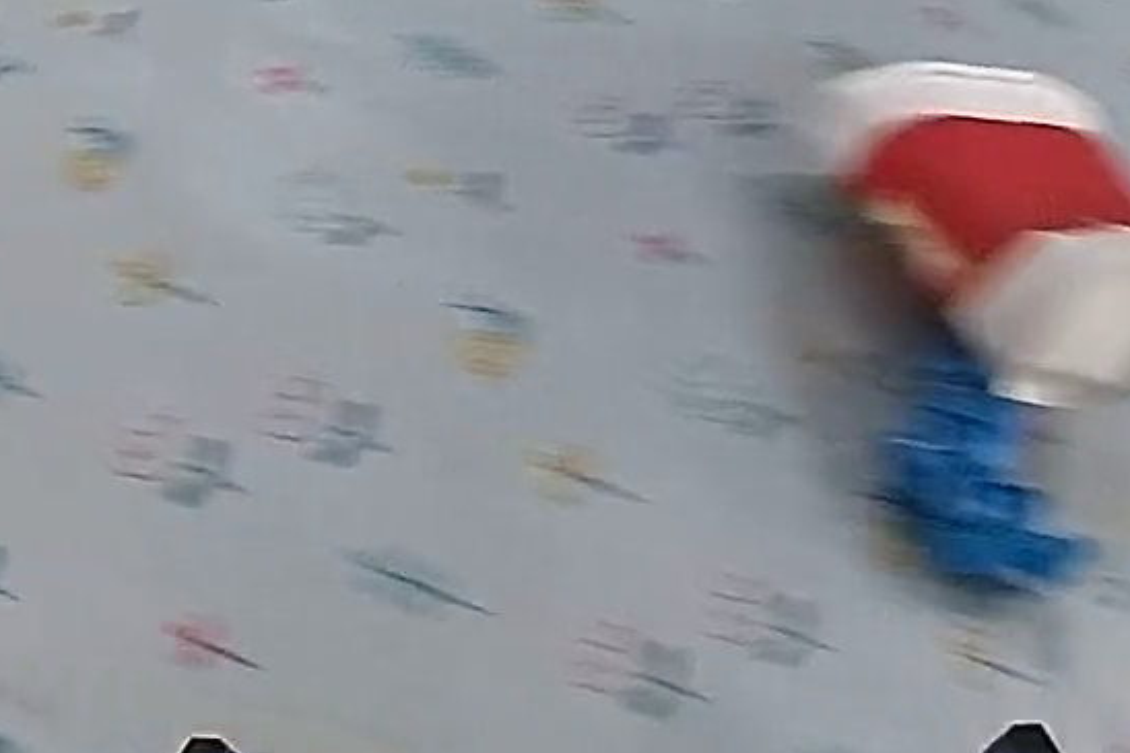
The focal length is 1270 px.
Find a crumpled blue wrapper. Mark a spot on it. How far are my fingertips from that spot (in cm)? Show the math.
Where the fingertips would meet: at (606, 742), depth ~ 13.1 cm
Crumpled blue wrapper: at (968, 496), depth ~ 26.5 cm
Forward = object depth - fingertip depth = 26.5 - 13.1 = 13.4 cm
Right of the fingertips ~ 7.7 cm
Down from the fingertips ~ -1.6 cm
Straight-line distance = sqrt(forward**2 + right**2 + down**2) = sqrt(13.4**2 + 7.7**2 + (-1.6)**2) = 15.5 cm
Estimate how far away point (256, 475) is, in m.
0.241
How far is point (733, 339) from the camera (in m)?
0.286
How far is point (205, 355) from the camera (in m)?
0.249
